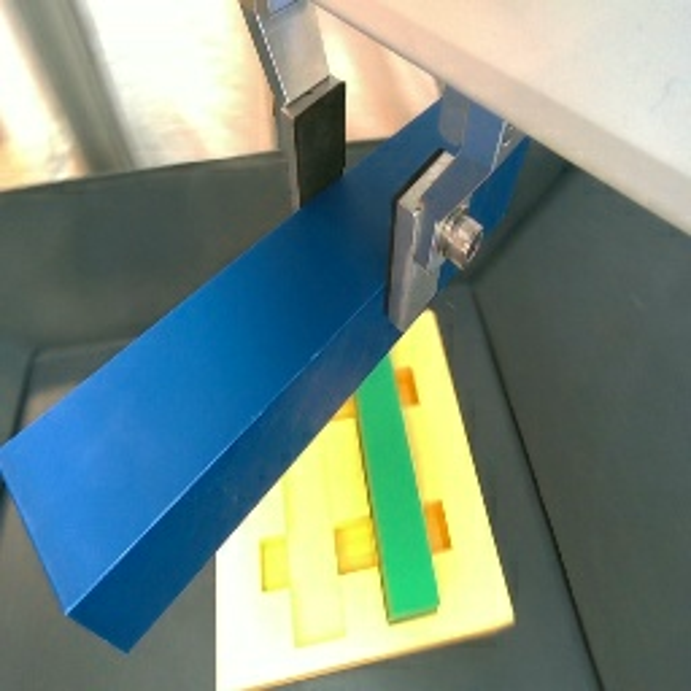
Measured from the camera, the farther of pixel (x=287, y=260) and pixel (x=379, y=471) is pixel (x=379, y=471).
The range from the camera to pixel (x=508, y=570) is 15.4 inches.
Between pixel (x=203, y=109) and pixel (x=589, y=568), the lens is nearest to pixel (x=589, y=568).
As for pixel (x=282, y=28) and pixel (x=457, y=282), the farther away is pixel (x=457, y=282).
